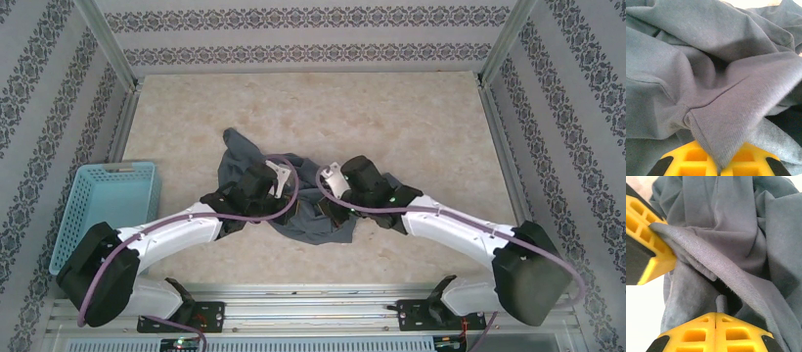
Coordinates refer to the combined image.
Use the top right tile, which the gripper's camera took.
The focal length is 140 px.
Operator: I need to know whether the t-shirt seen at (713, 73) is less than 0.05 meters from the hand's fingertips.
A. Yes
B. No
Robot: B
